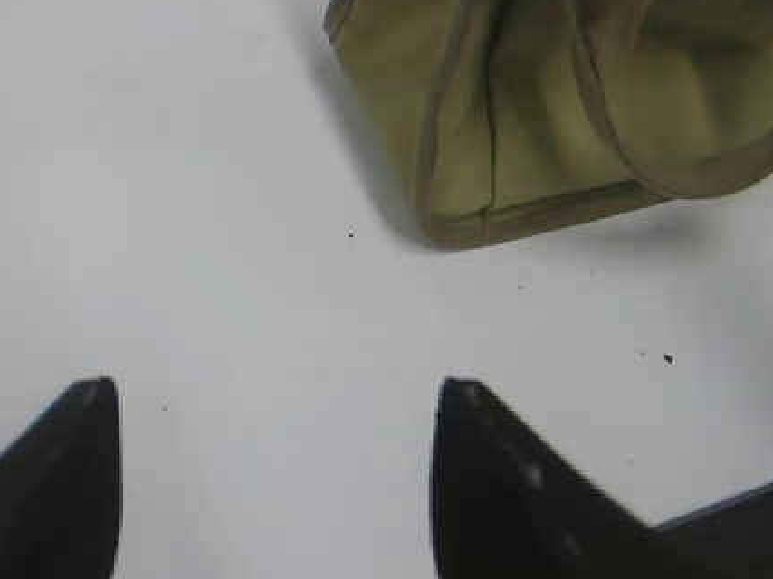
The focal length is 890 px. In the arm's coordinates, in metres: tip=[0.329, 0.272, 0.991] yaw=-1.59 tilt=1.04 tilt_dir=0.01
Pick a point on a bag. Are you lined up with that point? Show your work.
Bag: at (475, 75)
Spot straight below the gripper: below the picture
Gap right in the picture ≈ 0.081 m
Gap up in the picture ≈ 0.231 m
Picture right, in the arm's axes = (cos(yaw), sin(yaw)) = (cos(-1.59), sin(-1.59)) = (-0.019, -1.000)
Picture up, in the arm's axes = (-sin(yaw), cos(yaw)) = (1.000, -0.019)
Move = gap right · picture right + gap up · picture up = 0.081 · (-0.019, -1.000) + 0.231 · (1.000, -0.019) = (0.229, -0.085) m
Target = tip + move = (0.329, 0.272) + (0.229, -0.085) = (0.558, 0.187) m
Distance to move = √(0.229² + (-0.085)²) = 0.244 m
Lined up (within 0.02 m)? 0.244 ≥ 0.02, so no
